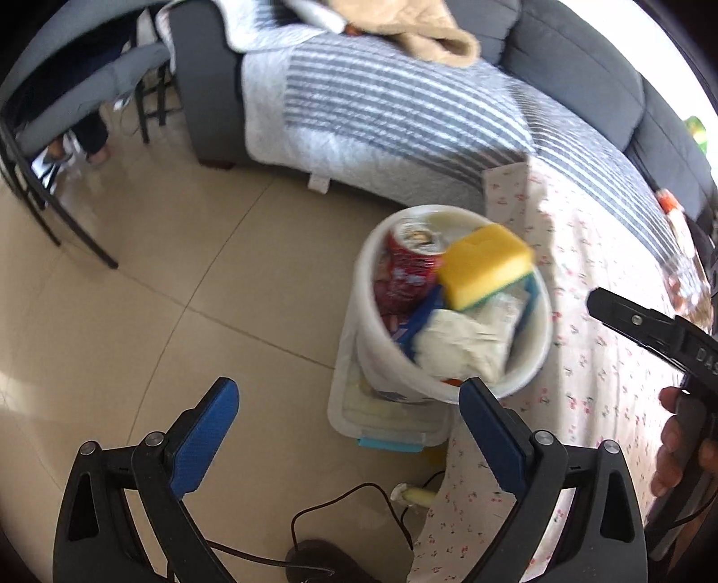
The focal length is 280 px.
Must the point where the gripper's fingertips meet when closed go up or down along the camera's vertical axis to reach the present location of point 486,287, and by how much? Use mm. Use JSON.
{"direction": "up", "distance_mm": 48}

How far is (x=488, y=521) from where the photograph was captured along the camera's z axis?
0.173 meters

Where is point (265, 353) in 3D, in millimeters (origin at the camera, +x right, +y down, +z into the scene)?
(-152, 88, 471)

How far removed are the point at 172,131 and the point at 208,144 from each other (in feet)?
1.368

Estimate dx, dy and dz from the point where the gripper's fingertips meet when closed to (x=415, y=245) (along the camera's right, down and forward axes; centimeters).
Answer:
(5.1, -8.0, 8.0)

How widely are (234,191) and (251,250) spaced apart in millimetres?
204

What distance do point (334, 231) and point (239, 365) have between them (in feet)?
1.136

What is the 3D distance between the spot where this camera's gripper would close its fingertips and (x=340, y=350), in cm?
23.9

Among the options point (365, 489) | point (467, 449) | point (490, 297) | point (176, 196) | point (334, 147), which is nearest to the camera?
point (490, 297)

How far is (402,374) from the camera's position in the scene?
0.185m

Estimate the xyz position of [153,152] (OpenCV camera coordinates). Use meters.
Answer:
(-0.687, -0.527, 0.667)

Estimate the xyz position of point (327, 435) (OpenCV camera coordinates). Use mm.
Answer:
(-40, 223, 429)

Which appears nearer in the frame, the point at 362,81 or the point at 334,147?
the point at 362,81

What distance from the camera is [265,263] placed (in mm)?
543

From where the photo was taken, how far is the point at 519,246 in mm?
205

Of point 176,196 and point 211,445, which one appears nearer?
point 211,445

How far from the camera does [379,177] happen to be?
0.507 m

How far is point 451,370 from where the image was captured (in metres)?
0.177

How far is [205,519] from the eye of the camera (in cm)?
32.2

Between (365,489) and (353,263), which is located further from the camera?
(353,263)

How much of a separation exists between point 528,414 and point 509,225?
0.275m

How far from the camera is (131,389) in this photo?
1.280 feet

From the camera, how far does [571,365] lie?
0.623ft

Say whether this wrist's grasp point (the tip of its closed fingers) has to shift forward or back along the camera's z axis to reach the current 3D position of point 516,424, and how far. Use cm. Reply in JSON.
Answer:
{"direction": "back", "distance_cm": 6.0}

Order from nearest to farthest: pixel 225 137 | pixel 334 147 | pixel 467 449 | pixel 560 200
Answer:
1. pixel 467 449
2. pixel 560 200
3. pixel 334 147
4. pixel 225 137

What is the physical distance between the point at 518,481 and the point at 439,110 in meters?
0.474

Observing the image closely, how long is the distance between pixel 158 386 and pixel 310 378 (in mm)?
296
